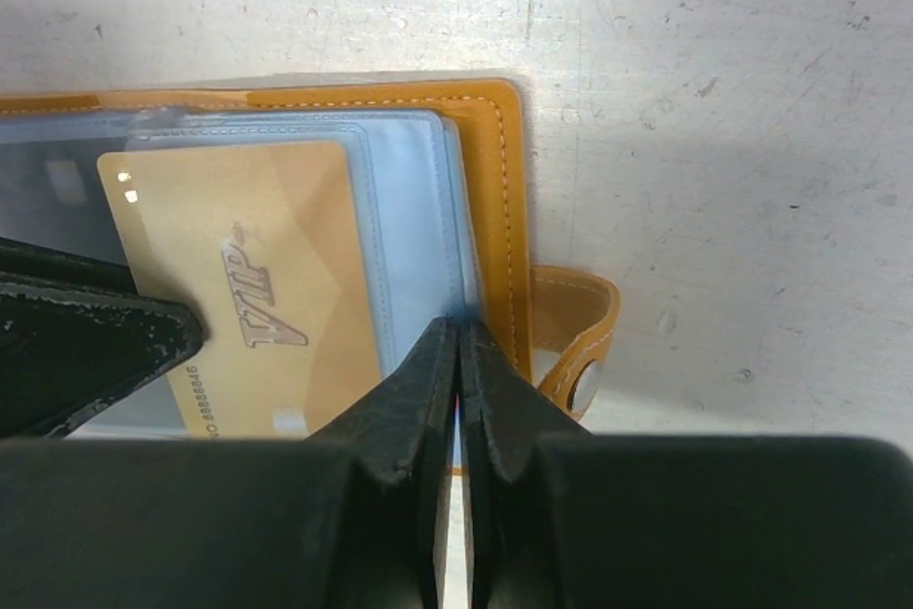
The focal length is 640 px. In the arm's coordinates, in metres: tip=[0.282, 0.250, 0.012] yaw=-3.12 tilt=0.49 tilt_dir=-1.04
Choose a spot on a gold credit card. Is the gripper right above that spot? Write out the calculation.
Gold credit card: pixel (248, 284)
Going straight down, the gripper lands at: (462, 319)
Gap right in the picture ≈ -0.048 m
Gap up in the picture ≈ 0.010 m
Picture right, in the arm's axes = (cos(yaw), sin(yaw)) = (cos(-3.12), sin(-3.12)) = (-1.000, -0.022)
Picture up, in the arm's axes = (-sin(yaw), cos(yaw)) = (0.022, -1.000)
Move = gap right × picture right + gap up × picture up = -0.048 × (-1.000, -0.022) + 0.010 × (0.022, -1.000) = (0.048, -0.009) m
New position = tip + move = (0.282, 0.250) + (0.048, -0.009) = (0.330, 0.241) m
Distance to move = √(0.048² + (-0.009)²) = 0.049 m
Lined up (within 0.02 m)? 0.049 ≥ 0.02, so no
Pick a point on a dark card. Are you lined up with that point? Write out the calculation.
Dark card: pixel (33, 181)
Going straight down, the gripper lands at: (462, 319)
Gap right in the picture ≈ -0.111 m
Gap up in the picture ≈ 0.028 m
Picture right, in the arm's axes = (cos(yaw), sin(yaw)) = (cos(-3.12), sin(-3.12)) = (-1.000, -0.022)
Picture up, in the arm's axes = (-sin(yaw), cos(yaw)) = (0.022, -1.000)
Move = gap right × picture right + gap up × picture up = -0.111 × (-1.000, -0.022) + 0.028 × (0.022, -1.000) = (0.112, -0.026) m
New position = tip + move = (0.282, 0.250) + (0.112, -0.026) = (0.394, 0.224) m
Distance to move = √(0.112² + (-0.026)²) = 0.115 m
Lined up (within 0.02 m)? 0.115 ≥ 0.02, so no
